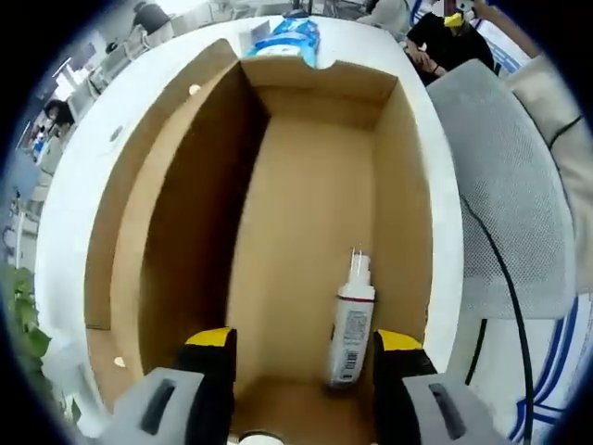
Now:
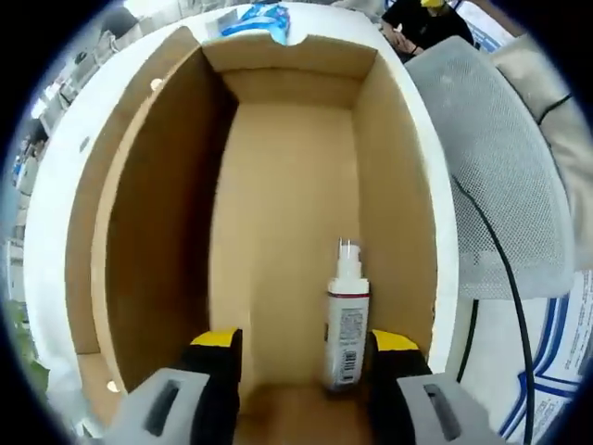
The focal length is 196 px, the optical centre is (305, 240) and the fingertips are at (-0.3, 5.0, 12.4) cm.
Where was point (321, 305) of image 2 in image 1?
[330, 307]
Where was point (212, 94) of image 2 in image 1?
[247, 106]
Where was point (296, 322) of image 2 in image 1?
[306, 320]
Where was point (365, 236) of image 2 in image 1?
[375, 248]
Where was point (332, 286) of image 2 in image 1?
[341, 290]
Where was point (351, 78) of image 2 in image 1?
[373, 102]
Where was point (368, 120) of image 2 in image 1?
[386, 144]
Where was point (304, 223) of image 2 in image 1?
[322, 233]
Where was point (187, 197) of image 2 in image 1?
[220, 199]
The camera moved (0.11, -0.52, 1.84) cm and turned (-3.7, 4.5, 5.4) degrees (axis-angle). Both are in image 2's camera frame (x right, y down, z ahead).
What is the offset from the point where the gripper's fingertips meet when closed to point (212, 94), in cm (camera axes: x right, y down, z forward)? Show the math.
In image 1: (247, 106)
Lens distortion: too large to triangulate
Depth ~ 13.1 cm
Right of the camera ~ -8.9 cm
Down from the camera ~ -14.0 cm
Offset = (right, down, depth) - fingertips = (-8.9, -14.0, 13.1) - (-0.3, 5.0, 12.4) = (-8.6, -19.0, 0.7) cm
Between the fingers? no
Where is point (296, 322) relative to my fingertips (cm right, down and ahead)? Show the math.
In image 1: (306, 320)
Lens distortion: small
Corrected for the turn = (306, 320) rotated by (3.7, -4.5, -5.4) degrees = (298, 306)
Shift in y = 306 - 322 = -16 px
Pixels from centre = 306 - 240 = 66 px
Depth = (focal length * move down - pixels from centre * move ahead) / shift = (196 * (-0.52) - 66 * 1.84) / (-16) = (-101.92 - 121.44) / (-16) = -223.36 / (-16) = 14.0 cm
Right of the camera ~ -0.6 cm
Down from the camera ~ 6.1 cm
Offset = (right, down, depth) - fingertips = (-0.6, 6.1, 14.0) - (-0.3, 5.0, 12.4) = (-0.3, 1.1, 1.6) cm
Between the fingers? maybe
